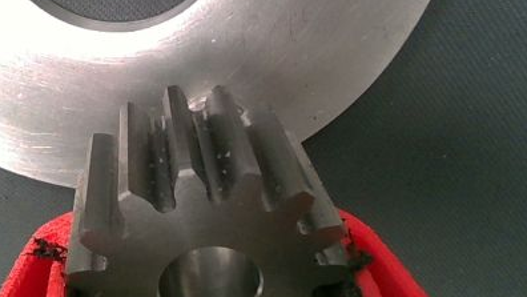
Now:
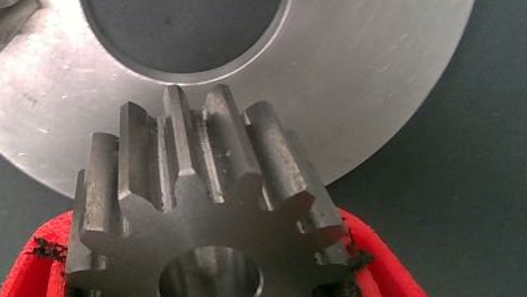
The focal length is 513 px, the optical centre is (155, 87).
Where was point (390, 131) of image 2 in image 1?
[365, 80]
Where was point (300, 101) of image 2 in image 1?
[258, 49]
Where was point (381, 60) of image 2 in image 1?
out of view
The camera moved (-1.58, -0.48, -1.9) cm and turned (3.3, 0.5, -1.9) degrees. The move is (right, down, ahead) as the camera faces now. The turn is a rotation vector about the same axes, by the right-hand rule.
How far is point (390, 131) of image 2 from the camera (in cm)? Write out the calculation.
In image 1: (365, 80)
Lens distortion: small
Without the rotation = (365, 80) rotated by (-3.3, -0.5, 1.9) degrees = (360, 116)
Parallax in x = 360 − 390 = -30 px
Pixels from centre = 360 − 155 = 205 px
Depth = (focal length × move right − pixels from centre × move ahead) ÷ parallax = (513 × (-1.58) − 205 × (-1.9)) ÷ (-30) = (-810.54 − (-389.5)) ÷ (-30) = -421.04 ÷ (-30) = 14.0 cm
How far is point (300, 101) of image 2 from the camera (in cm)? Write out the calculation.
In image 1: (258, 49)
Lens distortion: small
Without the rotation = (258, 49) rotated by (-3.3, -0.5, 1.9) degrees = (254, 82)
Parallax in x = 254 − 300 = -46 px
Pixels from centre = 254 − 155 = 99 px
Depth = (focal length × move right − pixels from centre × move ahead) ÷ parallax = (513 × (-1.58) − 99 × (-1.9)) ÷ (-46) = (-810.54 − (-188.1)) ÷ (-46) = -622.44 ÷ (-46) = 13.5 cm
